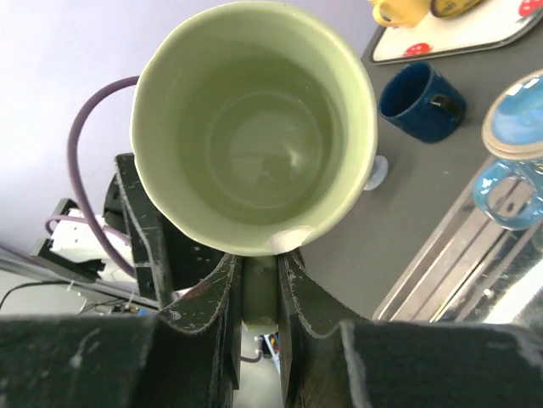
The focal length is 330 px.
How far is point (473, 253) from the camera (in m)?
0.371
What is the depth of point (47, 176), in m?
0.706
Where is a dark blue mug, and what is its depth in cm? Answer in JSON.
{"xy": [419, 102], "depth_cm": 42.6}
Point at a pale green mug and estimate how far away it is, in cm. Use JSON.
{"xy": [253, 131], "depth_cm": 16.1}
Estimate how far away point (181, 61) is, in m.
0.121
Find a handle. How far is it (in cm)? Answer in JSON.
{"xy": [501, 170], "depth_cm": 28.0}
